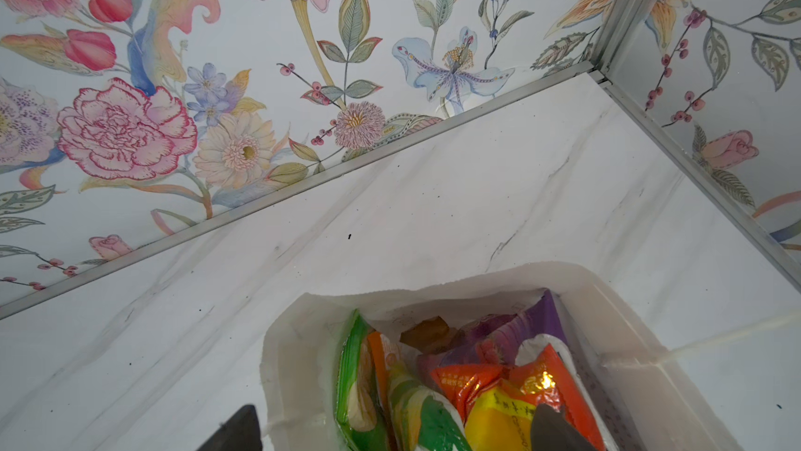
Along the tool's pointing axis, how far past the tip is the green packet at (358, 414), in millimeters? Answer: Around 75 mm
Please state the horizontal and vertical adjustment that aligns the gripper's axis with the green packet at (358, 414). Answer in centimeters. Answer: Left by 2.5 cm, down by 9.7 cm
